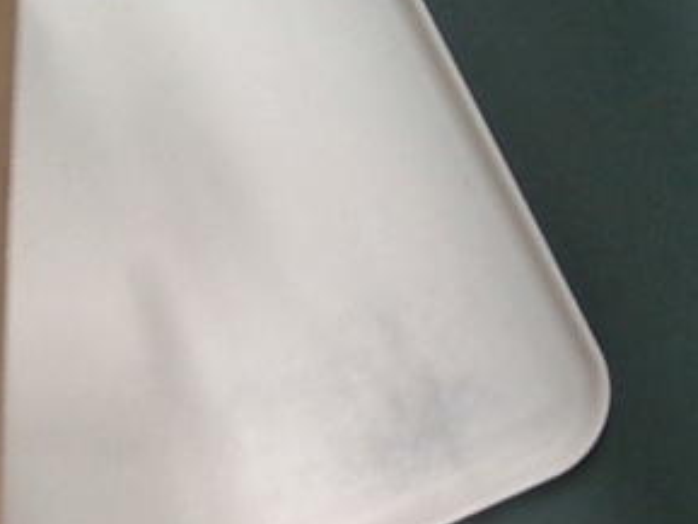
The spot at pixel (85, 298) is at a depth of 0.37 m.
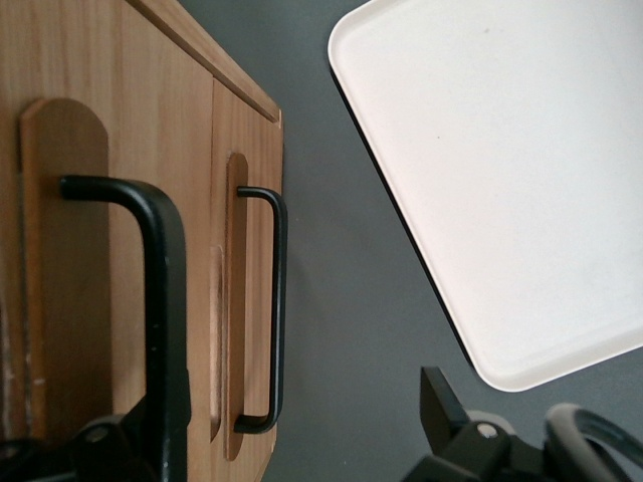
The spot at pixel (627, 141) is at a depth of 0.33 m.
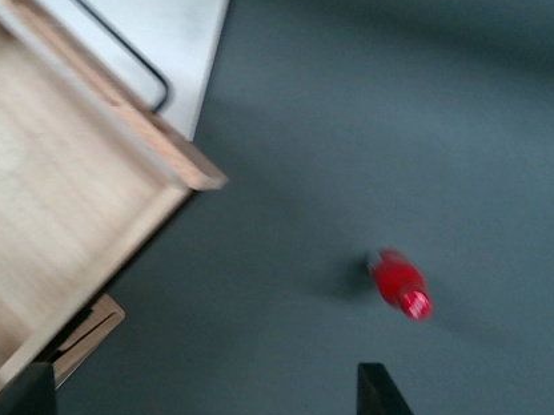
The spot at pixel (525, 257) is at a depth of 0.70 m.
